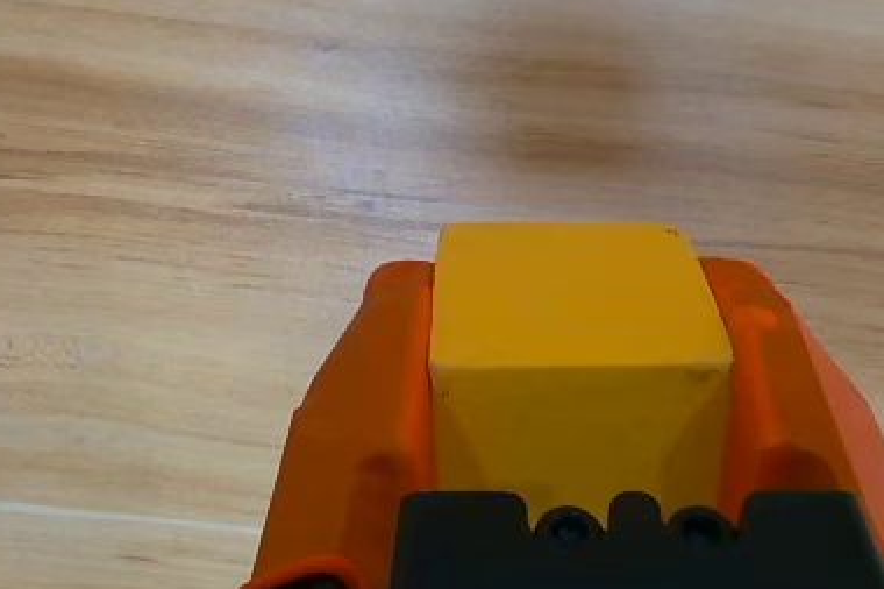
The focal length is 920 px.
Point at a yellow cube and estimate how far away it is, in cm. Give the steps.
Position in the image: (580, 334)
Endpoints: (431, 372), (729, 372)
Apparent span = 729 - 431 = 298 px
Real span ~ 3.8 cm
Depth = focal length * real span / apparent span = 920 * 3.8 / 298 = 11.7 cm
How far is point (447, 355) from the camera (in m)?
0.118
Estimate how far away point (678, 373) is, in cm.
11.7
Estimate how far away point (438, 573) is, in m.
0.075
